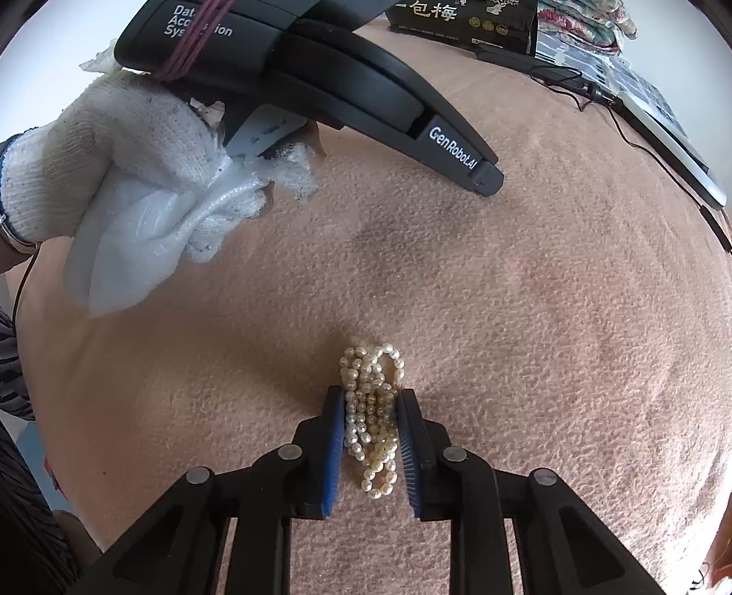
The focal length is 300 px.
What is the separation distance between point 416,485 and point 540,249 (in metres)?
0.138

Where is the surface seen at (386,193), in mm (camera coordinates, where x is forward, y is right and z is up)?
(165, 12, 59)

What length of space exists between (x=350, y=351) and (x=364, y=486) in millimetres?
56

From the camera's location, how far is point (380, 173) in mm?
173

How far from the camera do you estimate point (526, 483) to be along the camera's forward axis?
61 millimetres

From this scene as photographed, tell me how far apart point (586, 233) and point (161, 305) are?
10.13 inches

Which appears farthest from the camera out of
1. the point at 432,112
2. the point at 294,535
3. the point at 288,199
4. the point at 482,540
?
the point at 288,199

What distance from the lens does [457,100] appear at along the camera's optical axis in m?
0.222

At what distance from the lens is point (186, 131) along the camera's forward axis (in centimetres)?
6.7

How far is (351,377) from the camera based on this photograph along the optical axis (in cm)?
11.5

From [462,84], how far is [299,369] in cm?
30.1

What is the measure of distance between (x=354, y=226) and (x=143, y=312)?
0.428 feet

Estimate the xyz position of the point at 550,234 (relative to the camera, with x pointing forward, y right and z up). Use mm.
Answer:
(150, 107, 39)

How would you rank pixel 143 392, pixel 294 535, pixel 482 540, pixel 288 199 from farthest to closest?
pixel 288 199, pixel 143 392, pixel 294 535, pixel 482 540

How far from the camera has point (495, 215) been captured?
156 mm

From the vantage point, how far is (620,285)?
0.135 m

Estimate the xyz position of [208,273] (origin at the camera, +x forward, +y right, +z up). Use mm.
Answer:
(148, -85, 14)

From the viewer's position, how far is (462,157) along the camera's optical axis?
3.21 inches

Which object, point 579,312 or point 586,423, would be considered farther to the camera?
point 579,312

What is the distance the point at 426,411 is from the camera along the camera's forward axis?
0.375 ft

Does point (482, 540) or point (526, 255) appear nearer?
point (482, 540)

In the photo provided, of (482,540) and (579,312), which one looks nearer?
(482,540)

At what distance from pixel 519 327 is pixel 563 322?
0.089 ft
